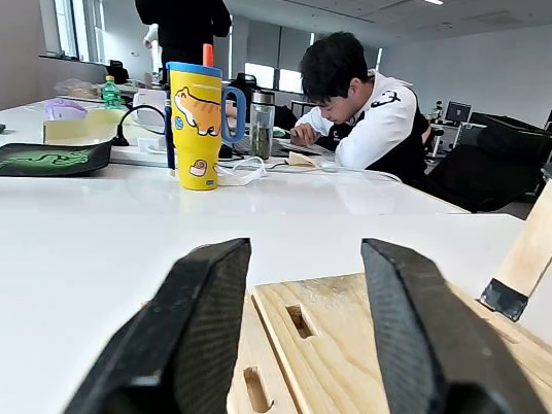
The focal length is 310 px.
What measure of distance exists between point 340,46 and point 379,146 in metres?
0.320

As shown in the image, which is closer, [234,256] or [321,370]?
[234,256]

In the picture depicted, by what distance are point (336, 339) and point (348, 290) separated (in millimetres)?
65

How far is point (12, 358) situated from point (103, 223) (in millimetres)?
228

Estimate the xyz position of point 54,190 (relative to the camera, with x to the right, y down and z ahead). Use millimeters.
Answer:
(-347, -25, 526)

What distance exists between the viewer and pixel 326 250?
399mm

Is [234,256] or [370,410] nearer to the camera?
[234,256]

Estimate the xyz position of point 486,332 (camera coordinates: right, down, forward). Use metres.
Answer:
(0.040, 0.024, 0.055)

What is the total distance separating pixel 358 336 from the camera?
0.720ft

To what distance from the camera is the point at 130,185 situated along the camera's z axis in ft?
1.903

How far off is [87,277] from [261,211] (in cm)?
26.8

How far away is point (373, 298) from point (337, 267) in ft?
0.929

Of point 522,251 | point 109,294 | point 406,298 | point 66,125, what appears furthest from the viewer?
point 66,125

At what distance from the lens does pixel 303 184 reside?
0.709 meters

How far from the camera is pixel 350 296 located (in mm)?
266

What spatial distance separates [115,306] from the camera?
0.881 feet

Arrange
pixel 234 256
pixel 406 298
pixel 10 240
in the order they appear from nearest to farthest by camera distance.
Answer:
pixel 406 298, pixel 234 256, pixel 10 240

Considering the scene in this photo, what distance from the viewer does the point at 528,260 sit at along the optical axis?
0.676 feet

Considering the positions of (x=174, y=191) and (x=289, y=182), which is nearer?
(x=174, y=191)

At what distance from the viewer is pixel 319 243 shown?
0.418 m

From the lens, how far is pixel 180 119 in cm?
56.0

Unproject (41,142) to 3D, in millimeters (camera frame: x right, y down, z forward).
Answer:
(-569, -155, 826)

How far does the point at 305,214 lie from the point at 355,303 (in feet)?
0.894
